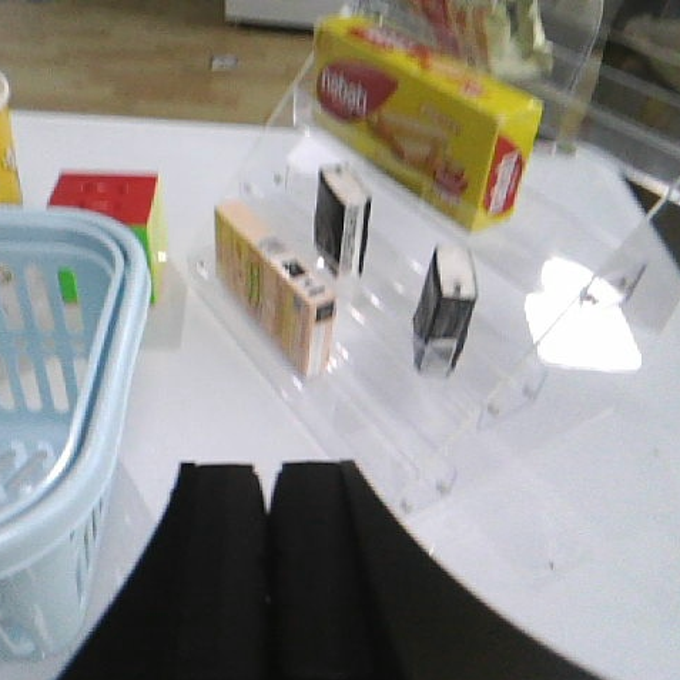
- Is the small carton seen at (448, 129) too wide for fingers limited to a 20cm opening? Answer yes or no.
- No
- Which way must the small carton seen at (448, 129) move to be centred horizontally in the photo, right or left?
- Left
